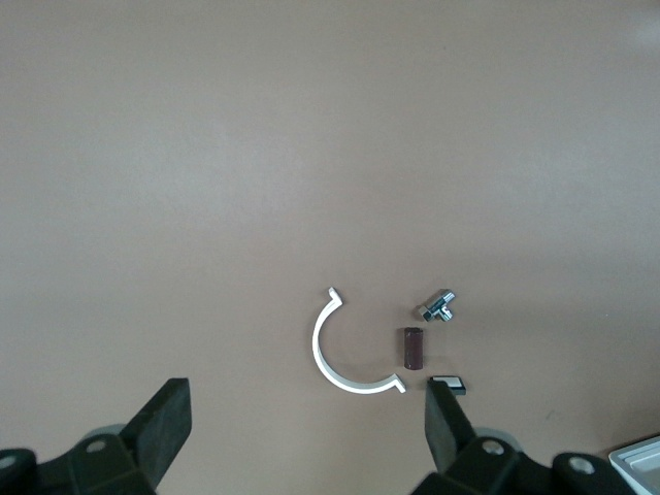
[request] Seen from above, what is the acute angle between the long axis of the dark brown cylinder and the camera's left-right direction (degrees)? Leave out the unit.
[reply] 90
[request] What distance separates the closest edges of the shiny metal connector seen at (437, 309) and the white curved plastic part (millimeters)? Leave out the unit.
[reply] 94
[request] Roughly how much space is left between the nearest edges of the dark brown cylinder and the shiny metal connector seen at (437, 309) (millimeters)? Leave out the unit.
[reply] 17
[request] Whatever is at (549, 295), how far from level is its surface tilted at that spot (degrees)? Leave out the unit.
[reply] 0
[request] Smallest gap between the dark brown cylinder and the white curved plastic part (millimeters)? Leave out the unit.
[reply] 21
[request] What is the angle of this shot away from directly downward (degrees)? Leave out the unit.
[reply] 6
